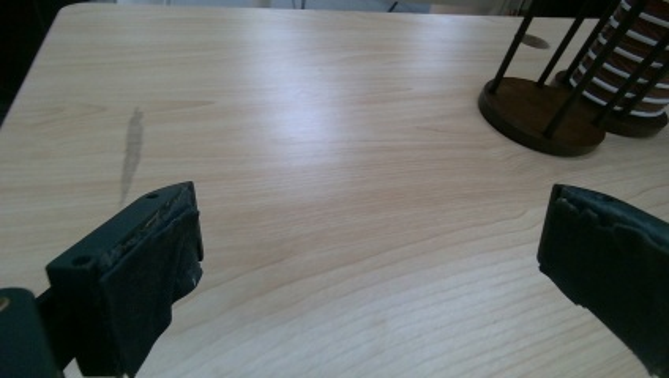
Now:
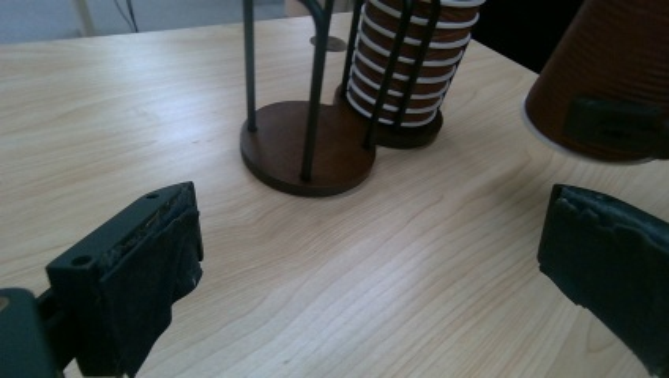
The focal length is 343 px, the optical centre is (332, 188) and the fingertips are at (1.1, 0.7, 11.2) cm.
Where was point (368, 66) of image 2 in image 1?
[618, 54]
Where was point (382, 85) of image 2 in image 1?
[633, 73]
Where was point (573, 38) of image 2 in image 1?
out of view
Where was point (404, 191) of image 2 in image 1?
[633, 168]
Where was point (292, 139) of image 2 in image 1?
[527, 105]
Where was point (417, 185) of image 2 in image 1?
[645, 166]
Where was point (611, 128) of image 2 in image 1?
out of view
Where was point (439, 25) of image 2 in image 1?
out of view
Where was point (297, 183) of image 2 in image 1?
[540, 137]
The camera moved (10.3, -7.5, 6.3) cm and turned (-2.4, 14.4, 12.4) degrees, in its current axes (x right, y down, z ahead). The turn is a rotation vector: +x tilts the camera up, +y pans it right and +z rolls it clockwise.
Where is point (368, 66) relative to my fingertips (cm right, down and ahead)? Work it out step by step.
In image 1: (618, 54)
Lens distortion: small
With the camera's turn undone = (618, 54) rotated by (2.4, -14.4, -12.4) degrees = (469, 15)
Parallax in x = 469 − 368 = 101 px
Pixels from centre = 469 − 332 = 137 px
Depth = (focal length × move right − pixels from centre × move ahead) ÷ parallax = (343 × 10.3 − 137 × 6.3) ÷ 101 = (3532.9 − 863.1) ÷ 101 = 2669.8 ÷ 101 = 26.4 cm
Right of the camera = (x − centre x) × depth ÷ focal length = (368 − 332) × 26.4 ÷ 343 = 2.8 cm
Down from the camera = (y − centre y) × depth ÷ focal length = (66 − 188) × 26.4 ÷ 343 = -9.4 cm
Offset = (right, down, depth) − fingertips = (2.8, -9.4, 26.4) − (1.1, 0.7, 11.2) = (1.7, -10.1, 15.2) cm
Between the fingers? no
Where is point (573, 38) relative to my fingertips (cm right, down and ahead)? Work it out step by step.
In image 1: out of view, so can't triangulate
Depth ≈ 19.8 cm
Right of the camera ≈ 14.1 cm
Down from the camera ≈ -8.8 cm
Offset = (right, down, depth) − fingertips = (14.1, -8.8, 19.8) − (1.1, 0.7, 11.2) = (13.0, -9.5, 8.6) cm
Between the fingers? no
